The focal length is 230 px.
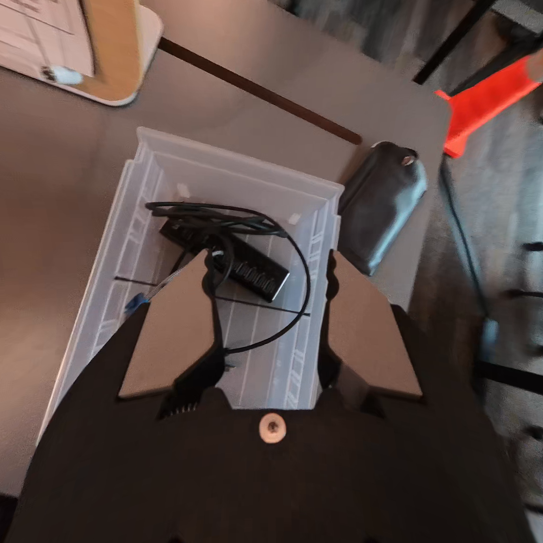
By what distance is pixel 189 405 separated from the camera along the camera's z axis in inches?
2.63

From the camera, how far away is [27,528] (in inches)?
1.57

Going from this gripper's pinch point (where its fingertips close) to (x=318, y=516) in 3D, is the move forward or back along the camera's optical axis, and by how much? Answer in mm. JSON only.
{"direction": "back", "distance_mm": 114}

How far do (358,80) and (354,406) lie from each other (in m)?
0.51

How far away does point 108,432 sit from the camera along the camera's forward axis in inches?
2.06

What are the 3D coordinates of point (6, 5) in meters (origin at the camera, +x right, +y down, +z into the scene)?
(-0.226, -0.227, 0.194)

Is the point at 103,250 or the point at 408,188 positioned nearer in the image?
the point at 103,250

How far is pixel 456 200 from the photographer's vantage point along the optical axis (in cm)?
133.7

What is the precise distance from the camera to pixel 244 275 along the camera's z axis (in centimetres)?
29.0

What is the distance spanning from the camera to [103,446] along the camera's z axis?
0.164 feet

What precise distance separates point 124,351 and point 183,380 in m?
0.02

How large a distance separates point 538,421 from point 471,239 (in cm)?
107.1

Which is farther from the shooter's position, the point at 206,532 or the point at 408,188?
the point at 408,188

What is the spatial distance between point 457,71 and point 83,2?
2.18 meters

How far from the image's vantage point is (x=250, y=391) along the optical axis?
0.981 ft

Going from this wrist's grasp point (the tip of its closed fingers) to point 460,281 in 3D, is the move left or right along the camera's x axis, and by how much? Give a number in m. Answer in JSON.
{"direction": "right", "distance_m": 1.063}

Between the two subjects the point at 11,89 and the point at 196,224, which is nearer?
the point at 196,224

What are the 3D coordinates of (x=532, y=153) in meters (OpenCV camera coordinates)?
(1.745, -0.789, 1.522)

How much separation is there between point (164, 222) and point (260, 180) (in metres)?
0.14

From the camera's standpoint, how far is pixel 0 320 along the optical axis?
25.9cm

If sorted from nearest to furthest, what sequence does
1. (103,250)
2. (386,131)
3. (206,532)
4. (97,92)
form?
1. (206,532)
2. (103,250)
3. (97,92)
4. (386,131)

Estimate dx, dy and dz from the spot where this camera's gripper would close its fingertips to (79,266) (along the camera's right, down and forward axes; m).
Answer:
(-0.237, 0.008, 0.129)

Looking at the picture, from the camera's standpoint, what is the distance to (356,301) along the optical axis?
0.09 meters

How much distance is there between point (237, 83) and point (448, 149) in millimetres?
1506

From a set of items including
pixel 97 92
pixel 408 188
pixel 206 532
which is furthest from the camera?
pixel 408 188

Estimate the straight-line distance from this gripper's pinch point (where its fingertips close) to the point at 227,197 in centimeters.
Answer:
18.3

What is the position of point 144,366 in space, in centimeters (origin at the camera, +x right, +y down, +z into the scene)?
(-3.7, 2.8, 6.6)
